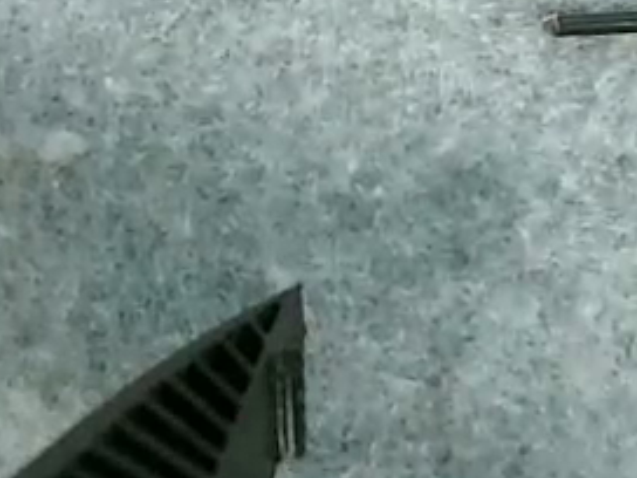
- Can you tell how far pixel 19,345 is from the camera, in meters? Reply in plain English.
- The depth is 0.171 metres.
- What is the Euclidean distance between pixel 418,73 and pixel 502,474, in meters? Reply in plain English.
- Looks like 0.063 metres.
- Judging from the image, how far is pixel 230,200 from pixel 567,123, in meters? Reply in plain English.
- I'd say 0.055 metres.
